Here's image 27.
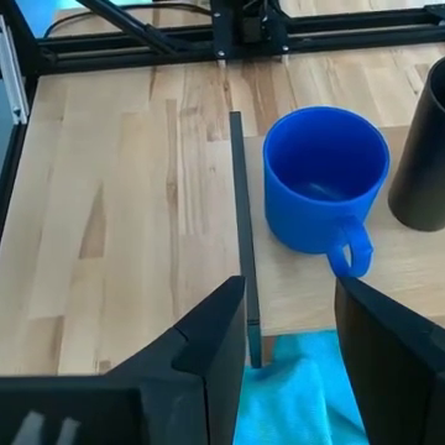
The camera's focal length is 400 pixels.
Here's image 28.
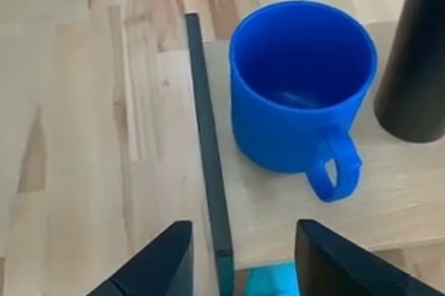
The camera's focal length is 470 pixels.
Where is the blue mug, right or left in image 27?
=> right
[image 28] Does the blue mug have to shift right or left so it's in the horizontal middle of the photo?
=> left
